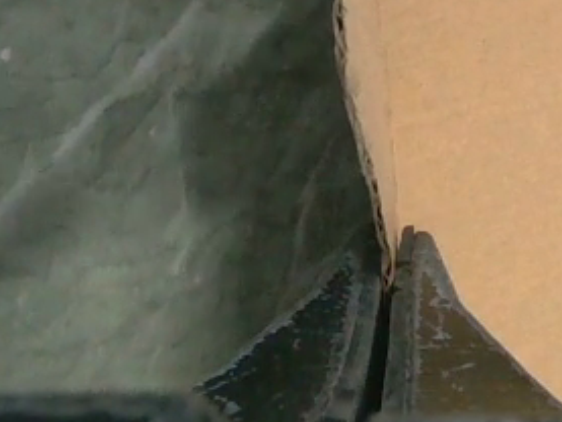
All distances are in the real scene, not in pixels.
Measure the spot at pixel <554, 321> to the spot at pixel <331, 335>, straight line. 15.1 cm.
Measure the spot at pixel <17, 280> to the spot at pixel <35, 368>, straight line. 1.9 cm.
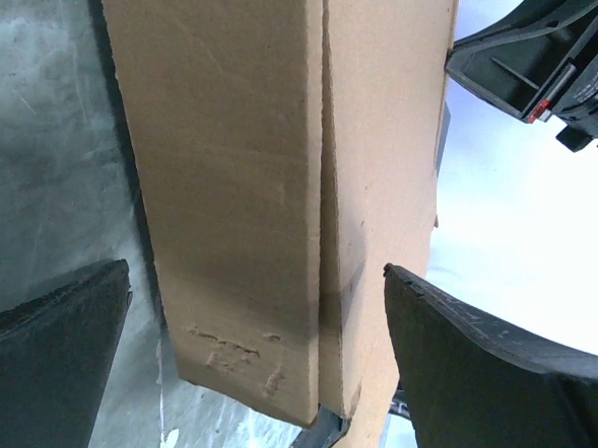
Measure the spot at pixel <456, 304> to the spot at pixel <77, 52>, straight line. 12.4 cm.
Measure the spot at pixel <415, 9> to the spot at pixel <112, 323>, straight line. 18.8 cm.
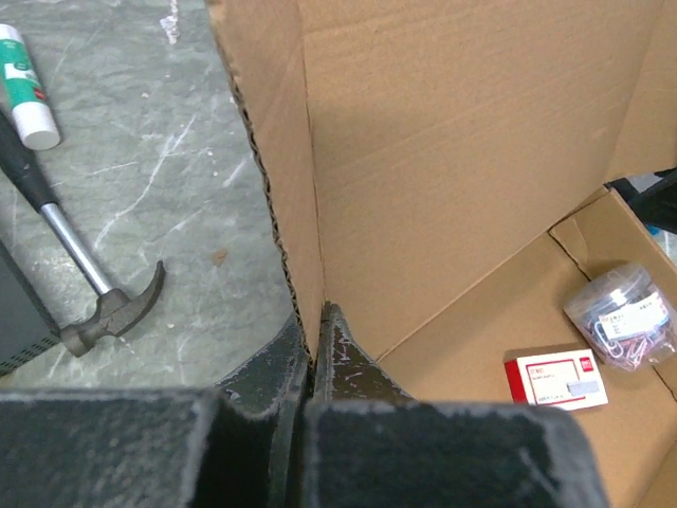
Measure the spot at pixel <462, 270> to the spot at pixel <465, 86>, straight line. 10.0 cm.
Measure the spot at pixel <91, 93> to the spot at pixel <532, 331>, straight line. 34.8 cm.
